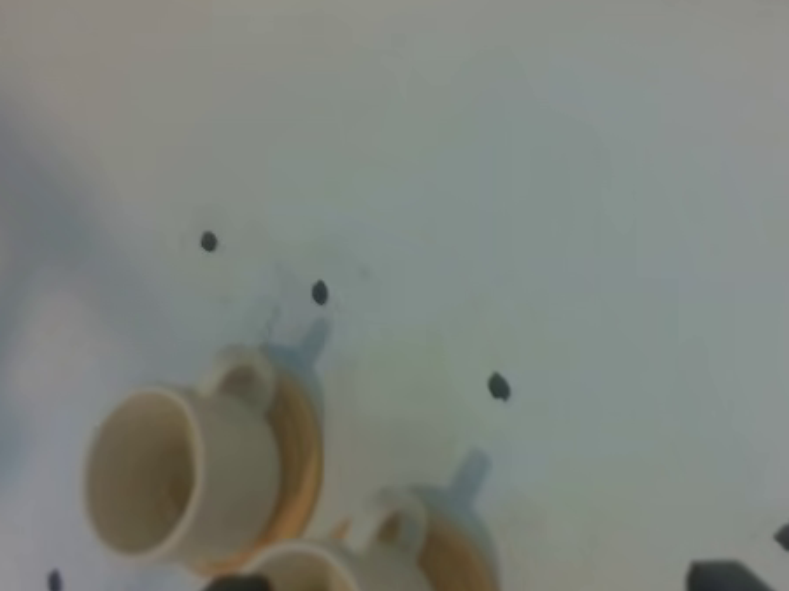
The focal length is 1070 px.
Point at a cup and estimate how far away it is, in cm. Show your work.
Location: (181, 460)
Edges: (89, 458), (278, 452)
Span in pixels = sqrt((278 - 89)**2 + (458 - 452)**2) = 189 px
True span ~ 6.0 cm
Depth = focal length * true span / span in pixels = 1070 * 6.0 / 189 = 34.0 cm
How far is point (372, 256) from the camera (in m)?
0.346
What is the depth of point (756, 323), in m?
0.275
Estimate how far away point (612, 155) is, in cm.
30.5
